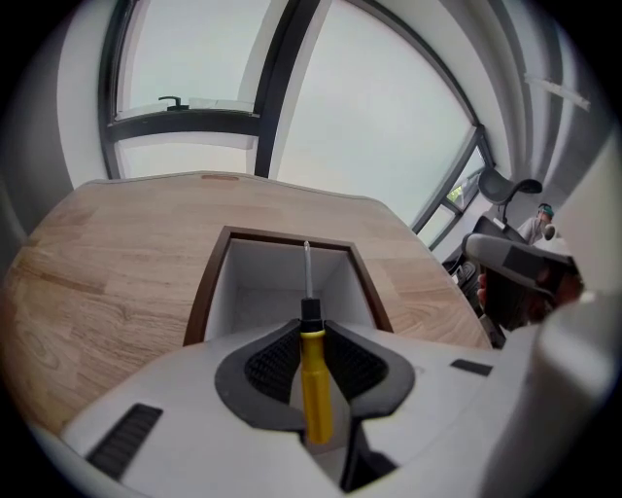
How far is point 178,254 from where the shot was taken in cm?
17.6

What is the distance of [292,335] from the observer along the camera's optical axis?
8.3 cm

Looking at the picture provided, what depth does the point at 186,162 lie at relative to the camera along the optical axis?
1.869 ft

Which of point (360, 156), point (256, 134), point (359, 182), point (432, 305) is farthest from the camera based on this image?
point (359, 182)

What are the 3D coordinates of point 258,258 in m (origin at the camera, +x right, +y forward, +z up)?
(-0.050, 0.132, -0.009)

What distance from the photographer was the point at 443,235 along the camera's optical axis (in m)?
1.780

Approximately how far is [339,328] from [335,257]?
0.251 feet

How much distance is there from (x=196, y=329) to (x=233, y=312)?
0.093m

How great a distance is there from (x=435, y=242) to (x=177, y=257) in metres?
2.764

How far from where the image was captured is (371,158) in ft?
2.781

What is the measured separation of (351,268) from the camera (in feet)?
0.438

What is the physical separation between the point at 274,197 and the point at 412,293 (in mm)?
400

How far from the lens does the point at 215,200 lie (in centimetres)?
29.2

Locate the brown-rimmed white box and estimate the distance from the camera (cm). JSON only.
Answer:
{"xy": [207, 281], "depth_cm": 7.9}

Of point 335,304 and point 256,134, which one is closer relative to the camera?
point 335,304

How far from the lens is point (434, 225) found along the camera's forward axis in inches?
63.15

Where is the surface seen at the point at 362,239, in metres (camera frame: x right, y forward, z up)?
(0.125, 0.351, 0.023)

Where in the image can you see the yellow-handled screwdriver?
[315, 394]

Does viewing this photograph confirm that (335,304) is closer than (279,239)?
No
